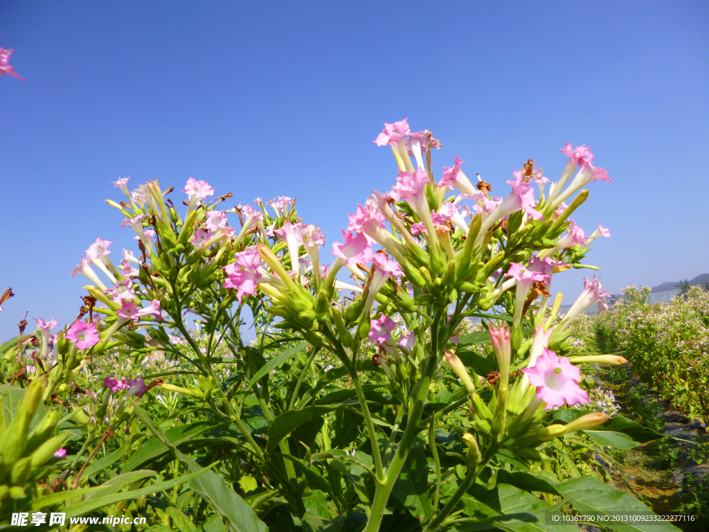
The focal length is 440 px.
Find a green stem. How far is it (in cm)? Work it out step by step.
Position in the image: (361, 402)
Endpoints: (329, 329), (383, 478)
Size in the image = √((383 - 329)² + (478 - 329)²) = 158 px
Actual size ≈ 10.2 cm
Distance = focal length · actual size / size in the image = 440 · 10.2 / 158 = 28.4 cm
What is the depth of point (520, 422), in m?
0.26
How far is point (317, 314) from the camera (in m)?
0.28
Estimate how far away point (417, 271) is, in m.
0.29
